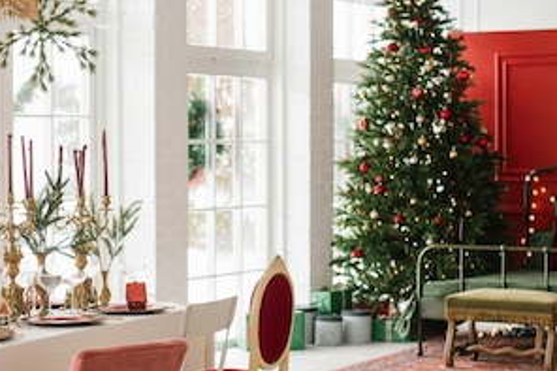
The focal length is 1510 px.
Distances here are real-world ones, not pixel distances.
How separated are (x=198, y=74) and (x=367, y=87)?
177 cm

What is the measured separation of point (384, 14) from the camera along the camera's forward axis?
42.6 feet

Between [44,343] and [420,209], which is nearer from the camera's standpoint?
[44,343]

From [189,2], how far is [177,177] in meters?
1.37

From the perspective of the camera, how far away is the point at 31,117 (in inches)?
354

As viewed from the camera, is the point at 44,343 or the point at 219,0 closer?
the point at 44,343

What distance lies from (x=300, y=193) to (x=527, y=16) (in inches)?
108

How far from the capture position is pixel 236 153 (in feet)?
36.9

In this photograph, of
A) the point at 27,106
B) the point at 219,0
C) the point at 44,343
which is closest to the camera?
the point at 44,343

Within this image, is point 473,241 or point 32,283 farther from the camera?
point 473,241

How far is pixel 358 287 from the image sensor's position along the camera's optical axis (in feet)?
38.3

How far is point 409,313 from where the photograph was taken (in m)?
11.2

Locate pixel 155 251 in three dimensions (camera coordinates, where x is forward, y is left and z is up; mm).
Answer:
(9673, 793, -424)

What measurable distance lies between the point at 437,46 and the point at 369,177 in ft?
3.80

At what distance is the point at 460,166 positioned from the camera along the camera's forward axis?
465 inches

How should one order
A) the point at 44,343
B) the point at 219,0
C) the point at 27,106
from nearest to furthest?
the point at 44,343 → the point at 27,106 → the point at 219,0

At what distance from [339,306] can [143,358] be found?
6402 mm

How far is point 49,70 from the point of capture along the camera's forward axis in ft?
28.5

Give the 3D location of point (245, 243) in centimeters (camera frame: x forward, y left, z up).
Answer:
(1135, 25, -44)

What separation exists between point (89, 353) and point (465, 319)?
5056 mm

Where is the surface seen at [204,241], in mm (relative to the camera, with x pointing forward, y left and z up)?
(10796, 532, -405)

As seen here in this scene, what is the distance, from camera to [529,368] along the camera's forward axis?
10097mm

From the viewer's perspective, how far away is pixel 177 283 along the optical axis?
9937 millimetres
